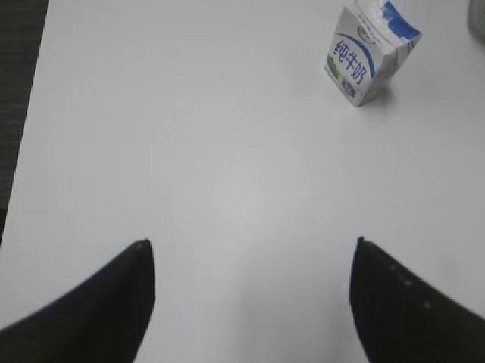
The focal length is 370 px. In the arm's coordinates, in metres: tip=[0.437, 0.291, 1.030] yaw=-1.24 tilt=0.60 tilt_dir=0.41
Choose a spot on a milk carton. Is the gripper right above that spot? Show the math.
Milk carton: pixel (374, 41)
Where the gripper would land: (259, 259)
Error right in the image ≈ 0.097 m
Error up in the image ≈ 0.178 m
Image right, in the arm's axes = (cos(yaw), sin(yaw)) = (cos(-1.24), sin(-1.24)) = (0.325, -0.946)
Image up, in the arm's axes = (-sin(yaw), cos(yaw)) = (0.946, 0.325)
Move = error right · image right + error up · image up = 0.097 · (0.325, -0.946) + 0.178 · (0.946, 0.325) = (0.200, -0.034) m
New position = tip + move = (0.437, 0.291) + (0.200, -0.034) = (0.637, 0.257) m
Distance to move = √(0.200² + (-0.034)²) = 0.203 m
Lined up (within 0.02 m)? 0.203 ≥ 0.02, so no
